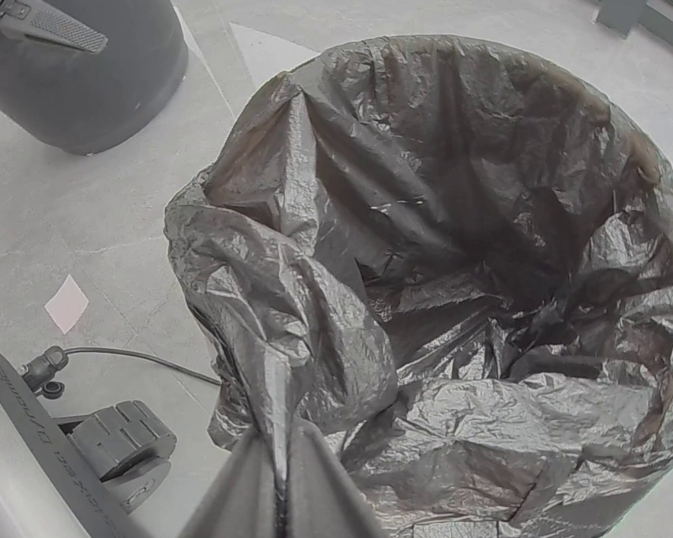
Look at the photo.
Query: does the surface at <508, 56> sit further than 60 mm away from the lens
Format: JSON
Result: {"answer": true}
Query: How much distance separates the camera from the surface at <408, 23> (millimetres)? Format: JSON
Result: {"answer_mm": 476}
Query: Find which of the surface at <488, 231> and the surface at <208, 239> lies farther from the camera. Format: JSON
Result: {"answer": "surface at <488, 231>"}
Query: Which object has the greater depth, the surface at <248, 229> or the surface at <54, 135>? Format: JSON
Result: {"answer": "surface at <54, 135>"}
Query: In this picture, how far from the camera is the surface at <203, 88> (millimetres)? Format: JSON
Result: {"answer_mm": 470}
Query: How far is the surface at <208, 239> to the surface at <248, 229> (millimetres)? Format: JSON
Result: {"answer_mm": 12}
